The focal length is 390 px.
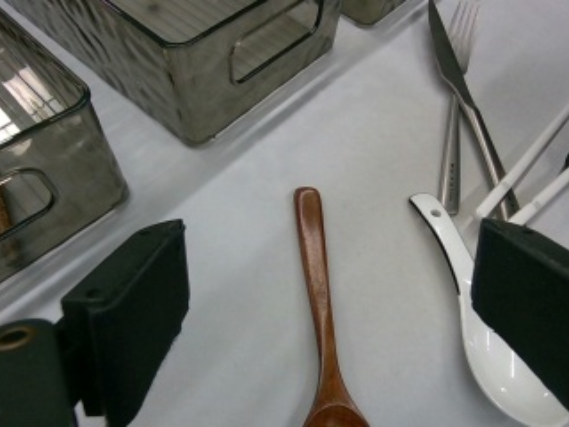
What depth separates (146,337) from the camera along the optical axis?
7.6 centimetres

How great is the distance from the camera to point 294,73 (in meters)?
0.281

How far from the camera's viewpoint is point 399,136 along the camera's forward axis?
0.870 feet

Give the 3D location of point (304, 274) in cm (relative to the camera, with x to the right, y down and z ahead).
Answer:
(1.1, 3.3, 20.7)

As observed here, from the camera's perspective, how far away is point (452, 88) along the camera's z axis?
0.931ft

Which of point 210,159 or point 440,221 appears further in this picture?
point 210,159

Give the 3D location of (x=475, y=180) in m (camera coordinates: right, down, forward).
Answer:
(0.127, -0.022, 0.251)

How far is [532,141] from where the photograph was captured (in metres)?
0.273

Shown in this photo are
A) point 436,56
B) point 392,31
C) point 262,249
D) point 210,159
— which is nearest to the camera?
point 262,249

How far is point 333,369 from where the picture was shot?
0.178 metres

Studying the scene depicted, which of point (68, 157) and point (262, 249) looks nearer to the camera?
point (68, 157)

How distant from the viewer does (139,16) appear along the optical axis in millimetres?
303

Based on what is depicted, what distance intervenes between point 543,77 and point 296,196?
0.246 m

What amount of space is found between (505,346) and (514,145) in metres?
0.152

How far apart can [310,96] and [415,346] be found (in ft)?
0.588

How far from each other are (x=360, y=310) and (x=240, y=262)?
69 millimetres

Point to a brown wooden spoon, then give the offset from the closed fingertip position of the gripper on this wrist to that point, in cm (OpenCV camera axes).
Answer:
[320, 294], offset (0.5, 3.4, 8.6)

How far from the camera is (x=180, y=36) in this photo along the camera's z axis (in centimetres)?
29.6
